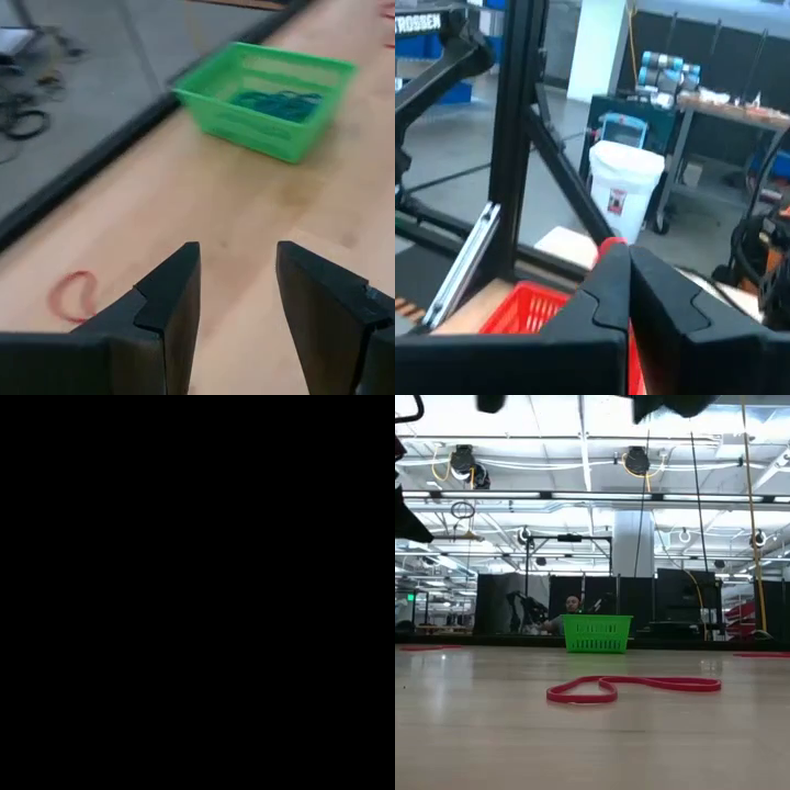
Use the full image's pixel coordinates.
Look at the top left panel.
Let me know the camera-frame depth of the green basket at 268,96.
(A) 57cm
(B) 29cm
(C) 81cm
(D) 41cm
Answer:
D
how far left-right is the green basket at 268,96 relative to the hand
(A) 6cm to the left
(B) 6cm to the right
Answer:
B
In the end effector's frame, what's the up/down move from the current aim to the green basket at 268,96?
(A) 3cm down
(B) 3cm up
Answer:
B
